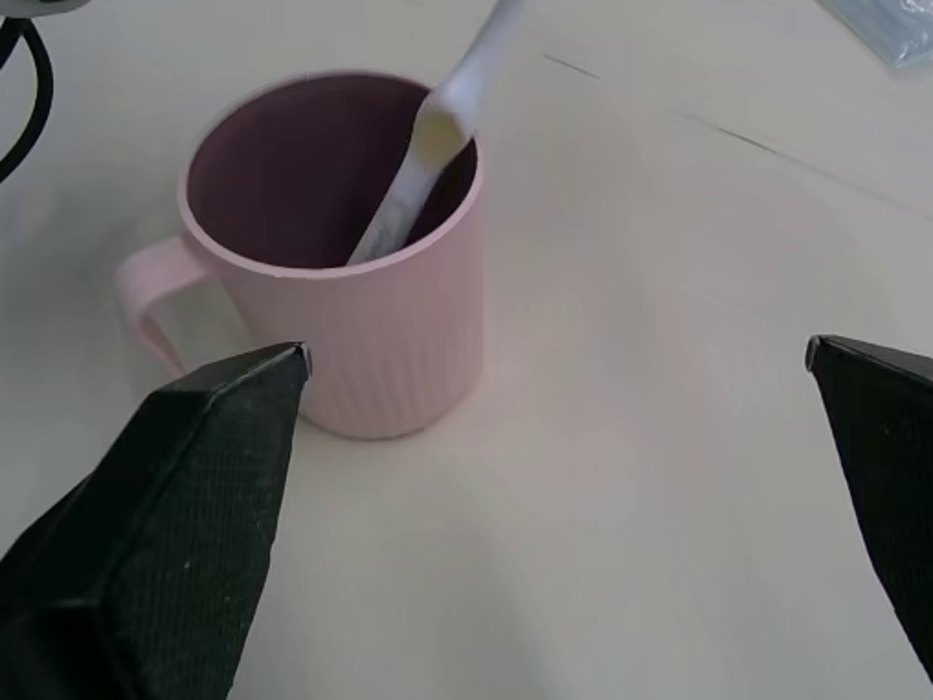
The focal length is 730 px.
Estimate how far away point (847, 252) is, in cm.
30.9
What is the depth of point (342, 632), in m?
0.216
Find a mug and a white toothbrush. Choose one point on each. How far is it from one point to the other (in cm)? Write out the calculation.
Mug: at (386, 348), depth ~ 20.2 cm
White toothbrush: at (436, 138), depth ~ 19.5 cm
Difference in the image plane ~ 5.9 cm
Depth difference = 20.2 - 19.5 = 0.7 cm
Distance = sqrt(difference in the image plane**2 + depth difference**2) = sqrt(5.9**2 + 0.7**2) = 5.9 cm
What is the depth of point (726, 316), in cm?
28.6
